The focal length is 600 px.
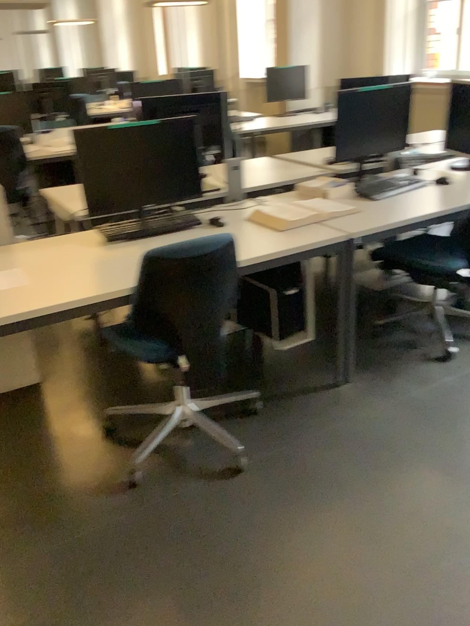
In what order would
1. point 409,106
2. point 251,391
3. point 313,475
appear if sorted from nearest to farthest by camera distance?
point 313,475 → point 251,391 → point 409,106

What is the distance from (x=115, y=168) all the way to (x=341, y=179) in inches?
59.8

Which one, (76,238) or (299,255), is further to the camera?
(76,238)

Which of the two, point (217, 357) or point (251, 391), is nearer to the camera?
point (217, 357)

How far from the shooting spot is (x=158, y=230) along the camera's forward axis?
270cm

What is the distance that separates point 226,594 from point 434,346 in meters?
1.72

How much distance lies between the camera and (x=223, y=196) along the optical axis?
125 inches

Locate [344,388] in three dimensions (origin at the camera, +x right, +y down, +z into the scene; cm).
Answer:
(50, 34, 275)

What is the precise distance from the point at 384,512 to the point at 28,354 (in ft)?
5.92

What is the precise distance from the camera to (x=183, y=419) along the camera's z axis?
2421 mm

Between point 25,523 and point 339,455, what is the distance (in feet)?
3.74

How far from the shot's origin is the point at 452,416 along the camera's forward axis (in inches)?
98.6

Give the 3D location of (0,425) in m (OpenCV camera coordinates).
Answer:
(-1.01, 0.48, 2.61)

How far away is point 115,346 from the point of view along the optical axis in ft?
7.31

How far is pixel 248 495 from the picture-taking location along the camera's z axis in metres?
2.14

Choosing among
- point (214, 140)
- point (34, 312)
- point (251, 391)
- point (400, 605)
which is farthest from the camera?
point (214, 140)

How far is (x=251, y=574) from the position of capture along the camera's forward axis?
71.7 inches

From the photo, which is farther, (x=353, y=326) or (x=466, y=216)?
(x=353, y=326)

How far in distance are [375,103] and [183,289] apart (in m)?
1.69

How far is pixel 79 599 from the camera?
5.83 ft

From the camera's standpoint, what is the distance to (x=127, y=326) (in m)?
2.15

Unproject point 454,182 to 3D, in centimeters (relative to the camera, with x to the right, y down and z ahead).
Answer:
(116, -69, 315)

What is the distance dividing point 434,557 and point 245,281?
1.45 m
